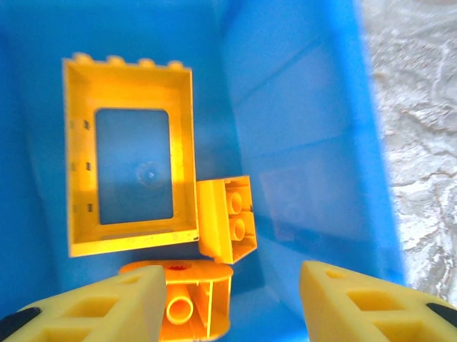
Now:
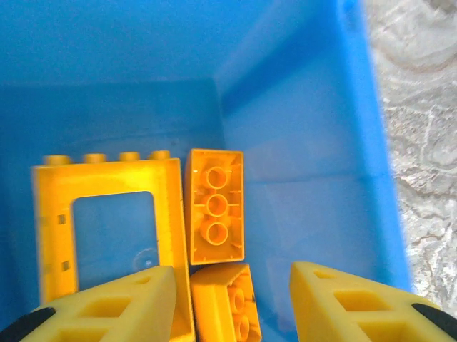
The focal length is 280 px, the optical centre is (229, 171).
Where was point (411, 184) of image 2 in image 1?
[421, 119]
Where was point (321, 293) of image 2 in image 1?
on the gripper
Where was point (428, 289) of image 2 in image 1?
[437, 225]
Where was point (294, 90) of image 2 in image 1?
out of view
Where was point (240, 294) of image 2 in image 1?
[238, 200]
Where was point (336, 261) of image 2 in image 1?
[317, 132]
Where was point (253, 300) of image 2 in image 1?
[250, 210]
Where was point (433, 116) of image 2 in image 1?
[447, 50]
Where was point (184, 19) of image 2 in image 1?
out of view
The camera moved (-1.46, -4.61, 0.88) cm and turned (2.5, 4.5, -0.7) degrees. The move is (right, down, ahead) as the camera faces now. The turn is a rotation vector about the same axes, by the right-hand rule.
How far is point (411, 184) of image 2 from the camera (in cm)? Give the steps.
In image 1: (421, 119)
Lens distortion: small
With the camera's turn undone = (421, 119) rotated by (-2.5, -4.5, 0.7) degrees = (390, 136)
Parallax in y = 136 − 184 = -48 px
Pixels from centre = 136 − 171 = -35 px
Depth = (focal length × move down − pixels from centre × move ahead) ÷ parallax = (280 × (-4.61) − (-35) × 0.88) ÷ (-48) = (-1290.8 − (-30.8)) ÷ (-48) = -1260 ÷ (-48) = 26.2 cm
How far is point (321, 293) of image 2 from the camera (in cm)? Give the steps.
In image 1: it moves with the camera, so can't triangulate
Depth by eye ≈ 6.8 cm
